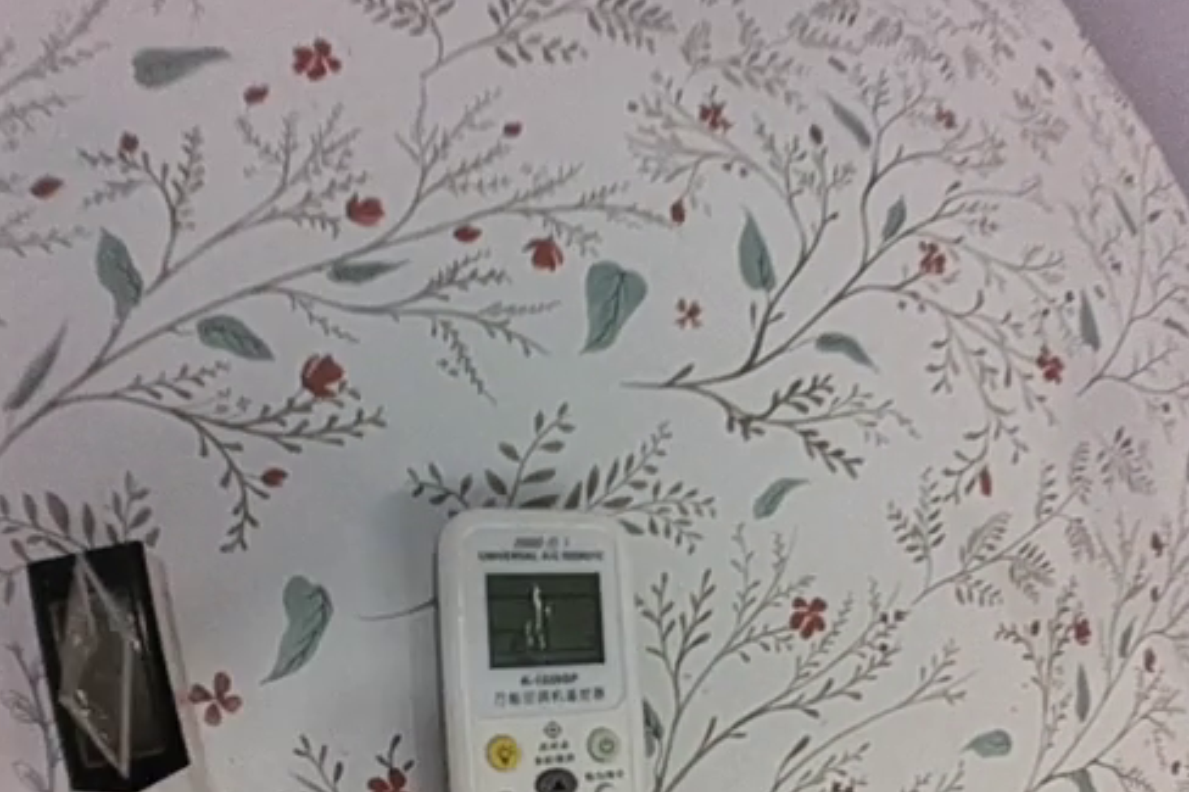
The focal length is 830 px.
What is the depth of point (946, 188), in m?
0.327
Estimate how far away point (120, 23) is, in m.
0.200
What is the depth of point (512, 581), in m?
0.197
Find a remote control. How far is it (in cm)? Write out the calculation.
Pixel: (544, 710)
Edges: (448, 772), (641, 759)
Span in pixels = √((641 − 448)² + (772 − 759)²) = 193 px
Real span ≈ 4.7 cm
Distance from the camera = focal length × real span ÷ span in pixels = 830 × 4.7 ÷ 193 = 20.2 cm
